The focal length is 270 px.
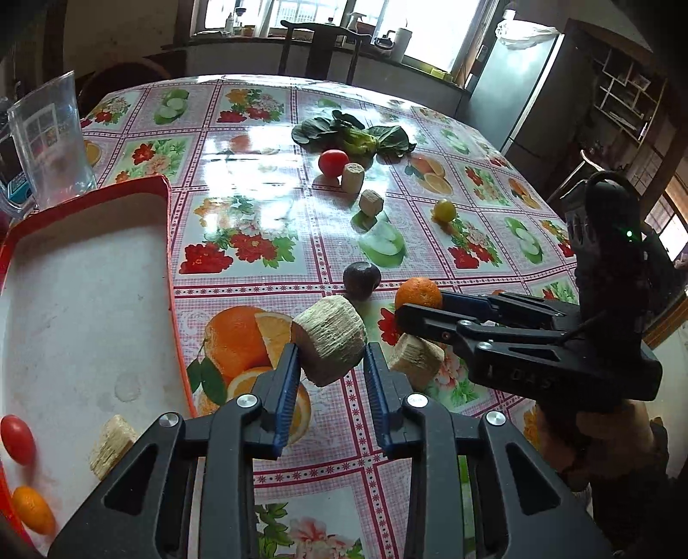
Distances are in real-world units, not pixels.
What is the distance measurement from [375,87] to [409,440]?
168.4 centimetres

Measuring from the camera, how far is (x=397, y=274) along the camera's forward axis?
22.0 centimetres

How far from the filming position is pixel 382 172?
0.314 m

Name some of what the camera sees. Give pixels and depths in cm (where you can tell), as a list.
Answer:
- small red tomato (18,439)
- cane chunk (111,445)
- fridge (512,86)
- beige sugarcane chunk (330,340): 10.8 cm
- red tray (163,241)
- kumquat (33,510)

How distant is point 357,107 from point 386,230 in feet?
0.932

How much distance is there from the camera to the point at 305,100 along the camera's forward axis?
351mm

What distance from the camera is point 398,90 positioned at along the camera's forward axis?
1268 millimetres

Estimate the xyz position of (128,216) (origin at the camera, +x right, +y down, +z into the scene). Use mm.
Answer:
(-179, -58, 179)

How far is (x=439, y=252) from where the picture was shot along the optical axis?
0.251 meters

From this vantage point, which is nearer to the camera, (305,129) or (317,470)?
(317,470)

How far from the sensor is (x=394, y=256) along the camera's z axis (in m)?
0.232

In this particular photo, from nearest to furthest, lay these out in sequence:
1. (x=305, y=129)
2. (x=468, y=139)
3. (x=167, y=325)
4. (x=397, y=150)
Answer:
(x=167, y=325) → (x=305, y=129) → (x=397, y=150) → (x=468, y=139)

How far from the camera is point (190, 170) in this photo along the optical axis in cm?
24.1

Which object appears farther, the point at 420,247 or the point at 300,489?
the point at 420,247

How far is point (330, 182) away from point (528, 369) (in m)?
0.253

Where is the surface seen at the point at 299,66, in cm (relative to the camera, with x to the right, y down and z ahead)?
(-16.3, -111.8, 103.1)

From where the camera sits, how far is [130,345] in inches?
5.11

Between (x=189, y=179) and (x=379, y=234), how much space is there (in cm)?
20.2
